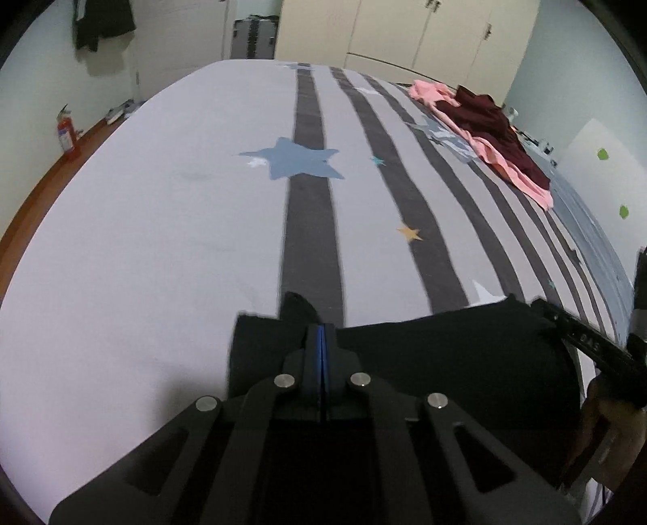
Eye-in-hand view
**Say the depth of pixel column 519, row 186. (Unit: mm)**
300 millimeters

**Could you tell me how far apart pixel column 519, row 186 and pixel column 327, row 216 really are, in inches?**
14.8 inches

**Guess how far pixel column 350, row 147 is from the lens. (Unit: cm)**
21.3 centimeters

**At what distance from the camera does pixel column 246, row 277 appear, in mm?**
116 millimeters

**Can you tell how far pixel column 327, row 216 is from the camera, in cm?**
15.4 centimeters

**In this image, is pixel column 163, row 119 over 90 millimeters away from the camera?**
yes

